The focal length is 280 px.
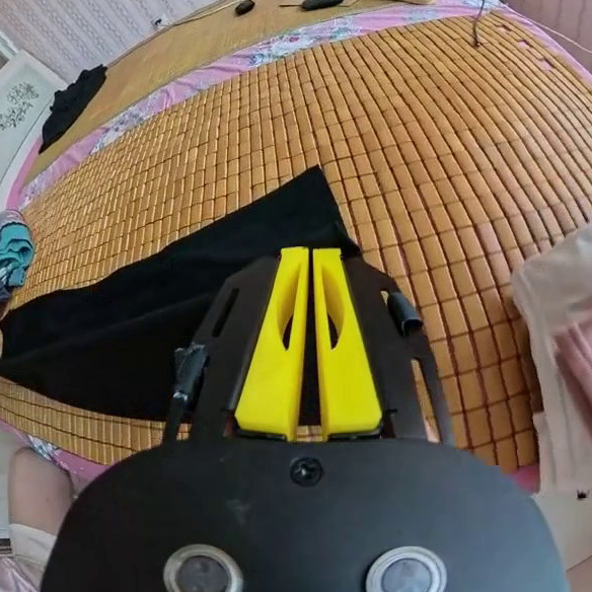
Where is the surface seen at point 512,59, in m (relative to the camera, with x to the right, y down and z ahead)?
(0.429, -0.443, 0.326)

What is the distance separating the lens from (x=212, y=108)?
1.807 ft

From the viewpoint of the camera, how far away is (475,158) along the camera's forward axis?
0.317 m

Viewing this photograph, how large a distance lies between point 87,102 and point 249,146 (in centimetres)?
130.8

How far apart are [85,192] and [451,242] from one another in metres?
0.894

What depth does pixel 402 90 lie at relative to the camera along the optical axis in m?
0.390

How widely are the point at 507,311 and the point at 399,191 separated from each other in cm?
20.4

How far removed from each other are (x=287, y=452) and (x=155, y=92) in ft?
3.425

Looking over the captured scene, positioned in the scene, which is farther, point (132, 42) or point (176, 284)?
point (132, 42)

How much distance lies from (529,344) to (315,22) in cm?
88.9

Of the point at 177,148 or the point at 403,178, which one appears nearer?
the point at 403,178

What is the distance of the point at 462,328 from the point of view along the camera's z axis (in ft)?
0.911

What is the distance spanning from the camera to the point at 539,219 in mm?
268

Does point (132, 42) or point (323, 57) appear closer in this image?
point (323, 57)

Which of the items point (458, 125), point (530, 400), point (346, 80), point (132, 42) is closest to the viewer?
point (530, 400)

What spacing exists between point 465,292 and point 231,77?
715 mm

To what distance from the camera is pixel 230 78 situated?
22.64 inches

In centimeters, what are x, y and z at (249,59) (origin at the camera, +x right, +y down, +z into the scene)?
(-13.2, -61.6, 58.1)

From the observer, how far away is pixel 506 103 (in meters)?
0.317

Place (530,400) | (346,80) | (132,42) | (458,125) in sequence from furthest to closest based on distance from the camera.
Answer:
(132,42) > (346,80) > (458,125) > (530,400)

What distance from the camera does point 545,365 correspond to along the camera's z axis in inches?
7.51

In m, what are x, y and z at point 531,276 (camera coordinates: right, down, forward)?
(0.227, -0.010, 0.220)

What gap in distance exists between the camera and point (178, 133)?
563 mm
